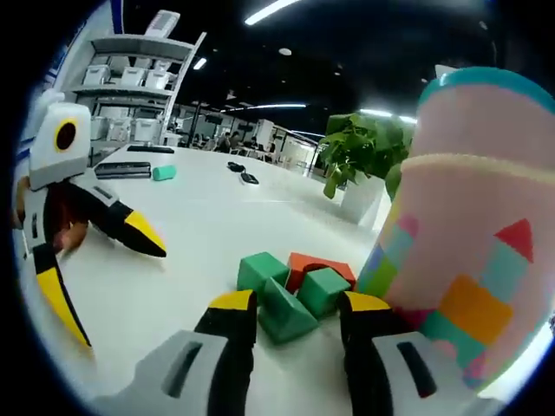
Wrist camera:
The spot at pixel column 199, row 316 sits 9.7 centimetres from the camera.
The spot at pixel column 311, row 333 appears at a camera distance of 11.3 centimetres.
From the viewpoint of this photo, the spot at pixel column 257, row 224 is 27.3 centimetres away.
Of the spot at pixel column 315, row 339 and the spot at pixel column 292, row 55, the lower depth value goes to the spot at pixel column 315, row 339.
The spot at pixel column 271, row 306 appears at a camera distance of 10.6 centimetres.
